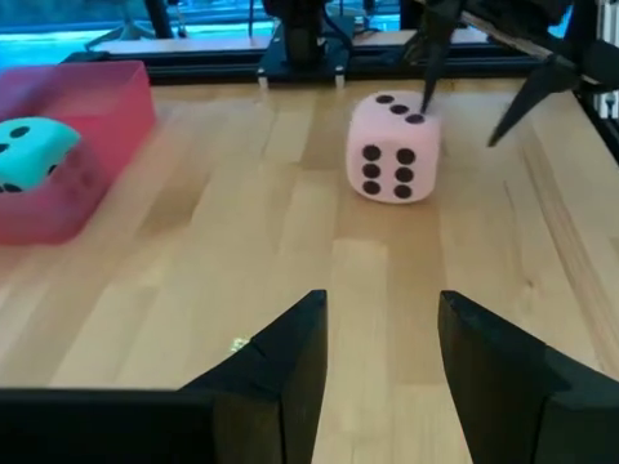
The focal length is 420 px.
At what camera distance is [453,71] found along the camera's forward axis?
529 millimetres

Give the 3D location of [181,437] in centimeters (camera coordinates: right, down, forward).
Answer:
(-1.1, 1.8, 3.7)

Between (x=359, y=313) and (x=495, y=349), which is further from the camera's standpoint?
(x=359, y=313)

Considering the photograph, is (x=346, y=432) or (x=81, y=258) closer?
(x=346, y=432)

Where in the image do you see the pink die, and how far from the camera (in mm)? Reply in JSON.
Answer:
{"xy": [395, 147], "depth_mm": 333}

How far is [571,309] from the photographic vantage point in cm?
28.8

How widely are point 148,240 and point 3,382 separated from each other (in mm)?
146

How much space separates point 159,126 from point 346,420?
1.349 ft

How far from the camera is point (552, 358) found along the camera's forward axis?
0.218 feet

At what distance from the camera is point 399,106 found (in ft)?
1.17

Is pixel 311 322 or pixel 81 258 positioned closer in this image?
pixel 311 322

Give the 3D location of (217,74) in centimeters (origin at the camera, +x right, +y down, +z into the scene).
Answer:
(-12.3, -21.3, 57.5)

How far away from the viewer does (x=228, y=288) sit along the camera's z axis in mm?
340

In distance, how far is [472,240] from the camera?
1.129 feet

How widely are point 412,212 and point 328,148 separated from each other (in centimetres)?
13.0

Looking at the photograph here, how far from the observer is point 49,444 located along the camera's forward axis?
38 mm

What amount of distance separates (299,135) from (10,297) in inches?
12.20

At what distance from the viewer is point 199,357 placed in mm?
299
